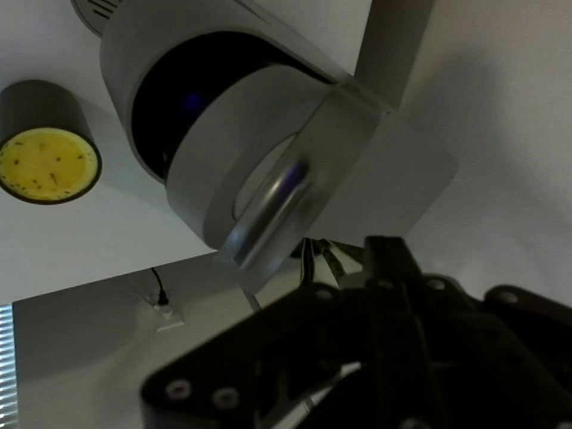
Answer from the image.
Prompt: Determine the additional camera distance of point (2, 339) over point (359, 189). No need to be exact. Answer in a sentence.
Response: Depth-wise, point (2, 339) exceeds point (359, 189) by 29in.

Prompt: Give the depth of the lid at pixel (310, 173) relative to the camera. No need to be exact. Answer in a sentence.
Response: The depth of the lid at pixel (310, 173) is 8in.

Prompt: How far away does point (189, 269) sit from the point where this was shot? No need to be exact. Answer in a sentence.
Response: The camera sees point (189, 269) at a depth of 50in.

Prompt: is point (554, 106) further away than 10in from cam
Response: yes

